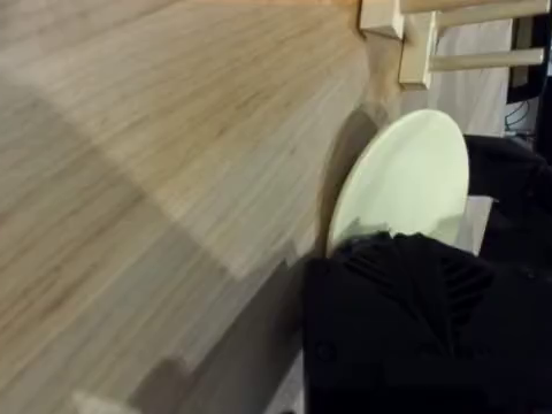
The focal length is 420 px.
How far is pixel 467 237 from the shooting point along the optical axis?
579 millimetres

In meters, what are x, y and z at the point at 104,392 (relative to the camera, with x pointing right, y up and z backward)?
(-0.039, -0.042, -0.096)

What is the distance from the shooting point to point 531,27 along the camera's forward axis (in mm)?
1046

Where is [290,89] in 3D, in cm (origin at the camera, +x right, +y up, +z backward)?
(0.5, 4.1, -14.6)

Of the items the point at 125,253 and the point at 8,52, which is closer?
the point at 8,52

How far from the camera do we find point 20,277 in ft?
0.255

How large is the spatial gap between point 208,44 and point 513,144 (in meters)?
0.271

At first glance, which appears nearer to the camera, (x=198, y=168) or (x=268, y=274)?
(x=198, y=168)

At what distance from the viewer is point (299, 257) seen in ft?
0.560

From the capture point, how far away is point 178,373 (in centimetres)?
11.6

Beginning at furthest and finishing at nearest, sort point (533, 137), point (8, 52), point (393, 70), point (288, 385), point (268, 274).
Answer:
point (533, 137) > point (393, 70) > point (288, 385) > point (268, 274) > point (8, 52)

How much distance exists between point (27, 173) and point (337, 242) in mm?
131

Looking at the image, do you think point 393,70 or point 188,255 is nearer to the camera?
point 188,255

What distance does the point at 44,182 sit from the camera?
79 millimetres

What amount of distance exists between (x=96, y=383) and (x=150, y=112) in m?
0.062

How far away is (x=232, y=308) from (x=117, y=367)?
0.042 meters

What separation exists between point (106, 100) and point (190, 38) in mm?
30

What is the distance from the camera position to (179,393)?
0.117 m

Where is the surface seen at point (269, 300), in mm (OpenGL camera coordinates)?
(-2, -34, -151)

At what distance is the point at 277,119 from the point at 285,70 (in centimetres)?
1.7

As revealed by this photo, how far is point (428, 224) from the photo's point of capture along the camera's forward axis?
0.217 meters

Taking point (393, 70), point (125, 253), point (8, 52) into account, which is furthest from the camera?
point (393, 70)

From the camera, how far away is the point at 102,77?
87 millimetres
